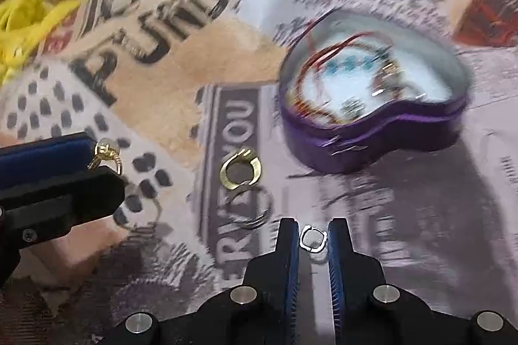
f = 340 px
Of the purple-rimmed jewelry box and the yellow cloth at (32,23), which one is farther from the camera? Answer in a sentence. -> Comparing how far the yellow cloth at (32,23) and the purple-rimmed jewelry box are from the camera, the farther is the yellow cloth.
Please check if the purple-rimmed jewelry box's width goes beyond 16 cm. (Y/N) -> N
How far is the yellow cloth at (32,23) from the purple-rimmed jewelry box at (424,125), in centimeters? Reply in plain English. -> Straight-line distance, the yellow cloth at (32,23) to the purple-rimmed jewelry box at (424,125): 67.0 cm.
